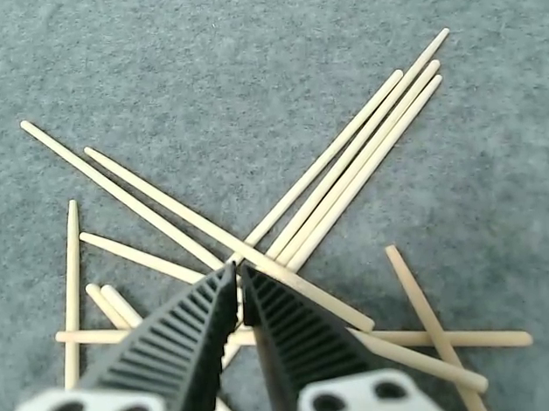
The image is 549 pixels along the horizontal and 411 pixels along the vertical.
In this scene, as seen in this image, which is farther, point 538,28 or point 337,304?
point 538,28

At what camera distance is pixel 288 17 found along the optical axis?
0.772 ft

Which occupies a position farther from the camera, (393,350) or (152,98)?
(152,98)

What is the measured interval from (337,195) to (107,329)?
4.45 inches

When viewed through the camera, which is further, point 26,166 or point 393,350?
point 26,166

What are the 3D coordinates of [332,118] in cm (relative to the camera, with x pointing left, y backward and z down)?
(-2.9, -20.1, -4.4)

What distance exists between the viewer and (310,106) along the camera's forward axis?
0.205 m

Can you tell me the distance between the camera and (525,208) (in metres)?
0.175

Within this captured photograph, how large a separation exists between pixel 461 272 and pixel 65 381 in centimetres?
16.5

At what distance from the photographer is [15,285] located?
0.178 meters

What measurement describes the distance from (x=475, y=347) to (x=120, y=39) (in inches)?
9.80

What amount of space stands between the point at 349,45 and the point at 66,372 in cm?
20.8

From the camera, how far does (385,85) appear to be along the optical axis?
0.204 meters

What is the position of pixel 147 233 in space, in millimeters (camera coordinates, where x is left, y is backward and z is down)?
(58, -182, 13)

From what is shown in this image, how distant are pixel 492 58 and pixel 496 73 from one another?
11 mm

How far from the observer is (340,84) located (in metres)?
0.209

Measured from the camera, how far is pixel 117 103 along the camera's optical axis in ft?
0.724

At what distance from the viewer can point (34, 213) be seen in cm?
19.4

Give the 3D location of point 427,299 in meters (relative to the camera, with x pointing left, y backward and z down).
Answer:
(-0.062, -0.164, 0.038)

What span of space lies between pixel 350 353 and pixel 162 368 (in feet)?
0.134

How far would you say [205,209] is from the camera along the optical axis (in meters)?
0.184
